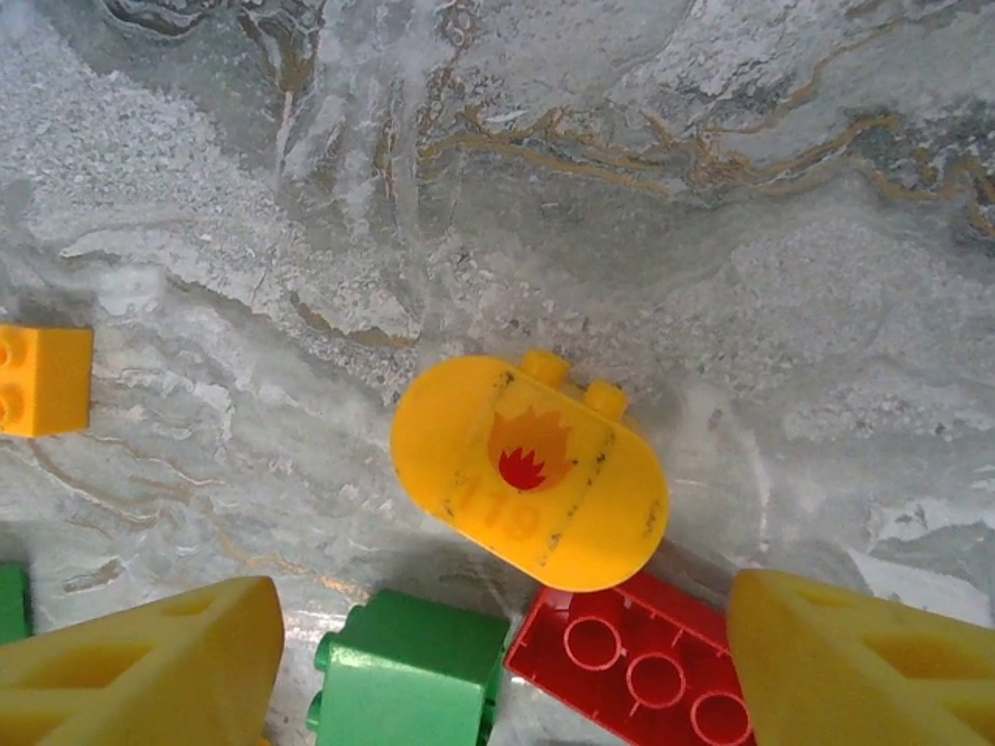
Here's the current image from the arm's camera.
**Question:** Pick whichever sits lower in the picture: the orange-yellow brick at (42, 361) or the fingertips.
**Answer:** The fingertips.

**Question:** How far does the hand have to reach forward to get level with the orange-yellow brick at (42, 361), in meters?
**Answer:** 0.088 meters.

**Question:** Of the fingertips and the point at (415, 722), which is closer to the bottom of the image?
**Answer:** The point at (415, 722).

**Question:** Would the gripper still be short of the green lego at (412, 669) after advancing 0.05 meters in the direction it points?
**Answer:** No.

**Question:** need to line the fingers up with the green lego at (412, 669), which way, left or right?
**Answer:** Left.

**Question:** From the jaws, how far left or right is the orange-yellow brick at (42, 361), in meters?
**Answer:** Left 0.132 meters.

